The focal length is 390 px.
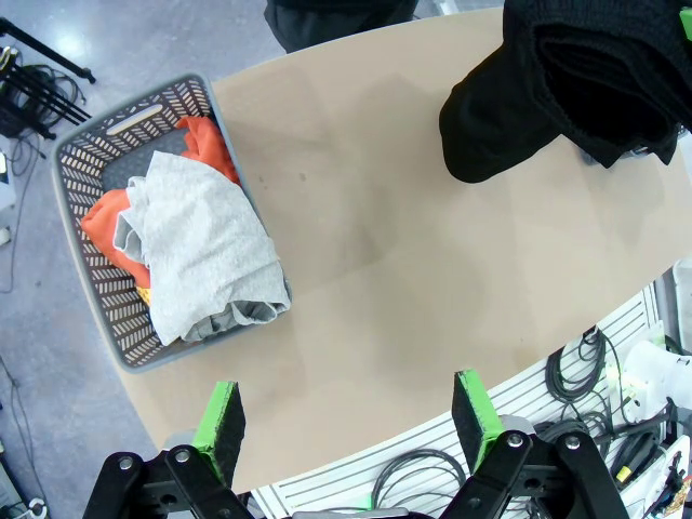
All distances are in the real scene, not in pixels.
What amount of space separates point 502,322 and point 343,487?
451mm

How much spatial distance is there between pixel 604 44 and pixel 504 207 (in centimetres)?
42.1

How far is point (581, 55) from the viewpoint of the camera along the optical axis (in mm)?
180

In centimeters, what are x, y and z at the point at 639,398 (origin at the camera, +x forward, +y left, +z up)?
(68.2, -68.7, -31.7)

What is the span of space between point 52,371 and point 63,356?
108mm

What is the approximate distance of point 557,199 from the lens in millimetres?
580

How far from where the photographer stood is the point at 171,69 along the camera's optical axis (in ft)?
4.453

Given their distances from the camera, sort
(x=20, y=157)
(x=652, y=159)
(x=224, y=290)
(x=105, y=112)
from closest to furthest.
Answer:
1. (x=224, y=290)
2. (x=105, y=112)
3. (x=652, y=159)
4. (x=20, y=157)

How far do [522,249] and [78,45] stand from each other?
1.942m

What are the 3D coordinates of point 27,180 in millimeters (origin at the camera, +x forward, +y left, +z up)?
(1292, 1399, 362)

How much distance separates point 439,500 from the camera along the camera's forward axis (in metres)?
0.714

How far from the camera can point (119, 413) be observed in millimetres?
1353

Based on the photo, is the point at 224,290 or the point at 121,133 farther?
the point at 121,133

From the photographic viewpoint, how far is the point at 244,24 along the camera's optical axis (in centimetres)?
138.5

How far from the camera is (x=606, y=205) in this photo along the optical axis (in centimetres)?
59.3

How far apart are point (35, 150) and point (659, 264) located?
2.183 metres

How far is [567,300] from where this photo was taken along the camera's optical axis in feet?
1.920

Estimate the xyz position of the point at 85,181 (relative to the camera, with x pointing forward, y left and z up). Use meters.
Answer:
(0.447, 0.354, 0.111)

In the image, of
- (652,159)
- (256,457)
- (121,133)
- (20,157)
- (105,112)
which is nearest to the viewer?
(105,112)

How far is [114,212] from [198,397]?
0.965ft

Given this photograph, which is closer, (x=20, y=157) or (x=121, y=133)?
(x=121, y=133)

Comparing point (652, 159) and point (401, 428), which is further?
point (652, 159)

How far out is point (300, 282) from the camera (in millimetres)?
540
